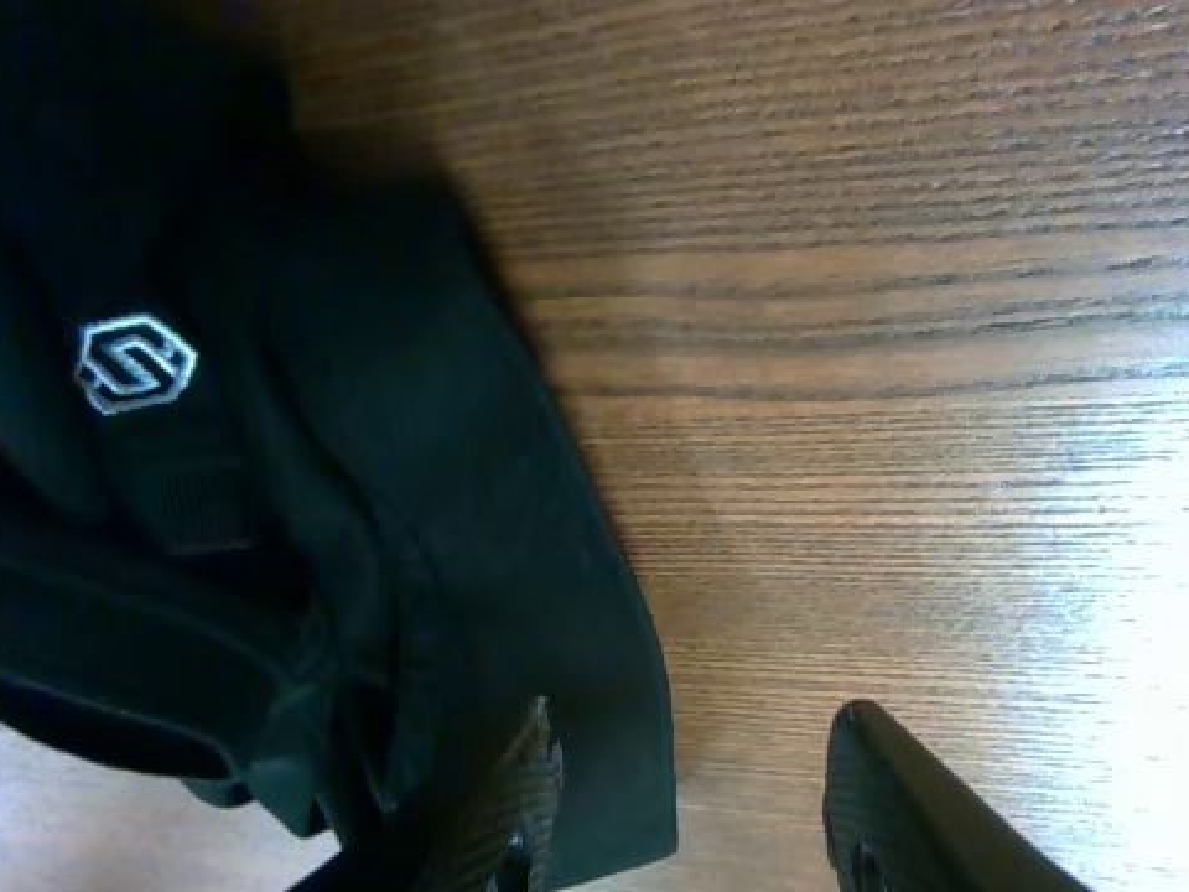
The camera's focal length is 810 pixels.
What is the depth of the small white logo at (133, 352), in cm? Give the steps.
Real size ~ 1.5 cm
Endpoints: (126, 316), (144, 408)
Size in pixels = sqrt((144 - 126)**2 + (408 - 316)**2) = 94 px
Distance from the camera = focal length * real size / size in pixels = 810 * 1.5 / 94 = 12.9 cm
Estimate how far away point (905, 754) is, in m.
0.076
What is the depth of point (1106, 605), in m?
0.157
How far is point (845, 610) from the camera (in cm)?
17.3
